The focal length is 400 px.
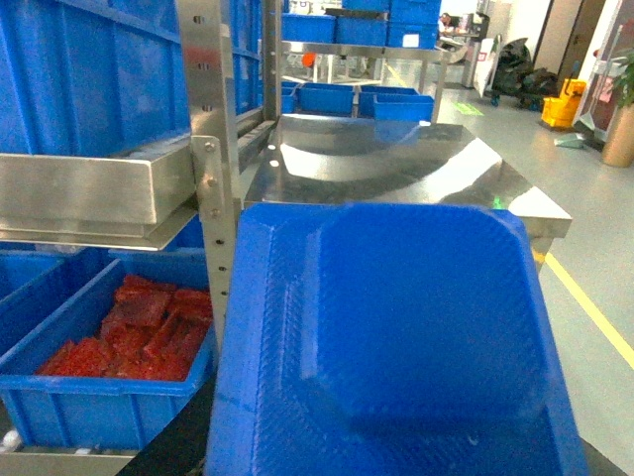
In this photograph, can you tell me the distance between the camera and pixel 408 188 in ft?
2.432

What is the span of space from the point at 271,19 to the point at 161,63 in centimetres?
49.0

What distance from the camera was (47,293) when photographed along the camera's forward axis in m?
0.988

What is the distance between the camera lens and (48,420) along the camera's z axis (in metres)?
0.697

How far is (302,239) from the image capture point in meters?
0.079

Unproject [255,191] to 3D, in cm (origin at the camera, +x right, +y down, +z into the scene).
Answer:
(-12.1, -9.6, 68.5)

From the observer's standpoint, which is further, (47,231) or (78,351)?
(78,351)

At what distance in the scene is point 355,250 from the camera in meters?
0.071

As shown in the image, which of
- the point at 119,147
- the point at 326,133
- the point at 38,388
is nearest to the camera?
the point at 119,147

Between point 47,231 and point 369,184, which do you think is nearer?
point 47,231

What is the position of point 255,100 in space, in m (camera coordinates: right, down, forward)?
(-0.204, -0.426, 1.154)

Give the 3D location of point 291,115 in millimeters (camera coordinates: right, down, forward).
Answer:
(-100, -392, 1183)

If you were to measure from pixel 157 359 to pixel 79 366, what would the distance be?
139 millimetres

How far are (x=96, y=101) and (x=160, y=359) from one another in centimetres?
56.0

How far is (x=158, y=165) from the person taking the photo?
0.431m

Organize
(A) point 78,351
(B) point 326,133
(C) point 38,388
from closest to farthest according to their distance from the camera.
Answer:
(C) point 38,388 → (A) point 78,351 → (B) point 326,133

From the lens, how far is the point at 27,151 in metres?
0.409

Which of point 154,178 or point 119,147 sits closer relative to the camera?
point 154,178

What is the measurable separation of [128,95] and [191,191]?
15.3 cm

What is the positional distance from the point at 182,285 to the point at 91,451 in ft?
1.489

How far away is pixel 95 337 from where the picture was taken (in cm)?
94.3

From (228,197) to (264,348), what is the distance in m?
0.527

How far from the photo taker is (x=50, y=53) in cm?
38.8
